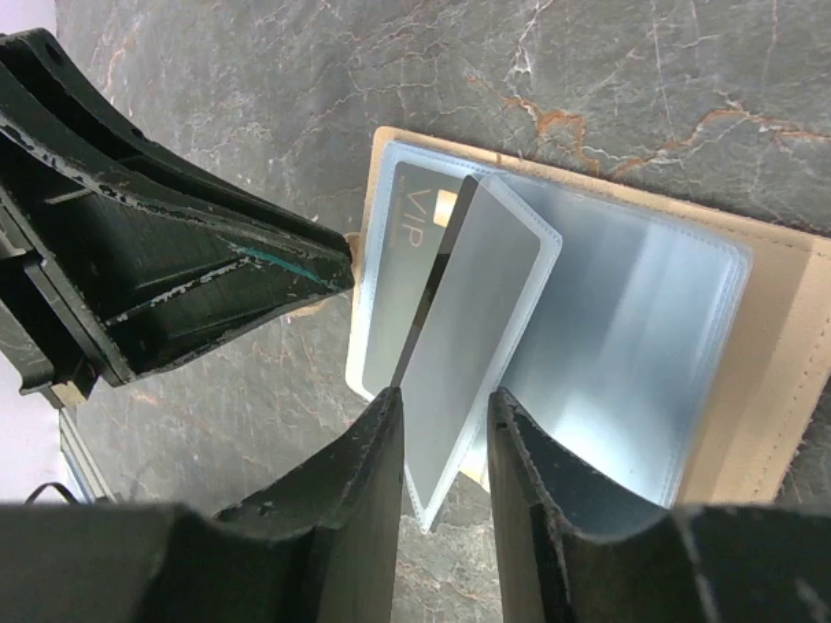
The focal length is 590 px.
Q: How far should I advance the hand so its fingertips are level with the tan wallet?
A: 0.005 m
Q: does the gripper need to shift left to line up with the tan wallet
(1) Yes (2) No
A: (2)
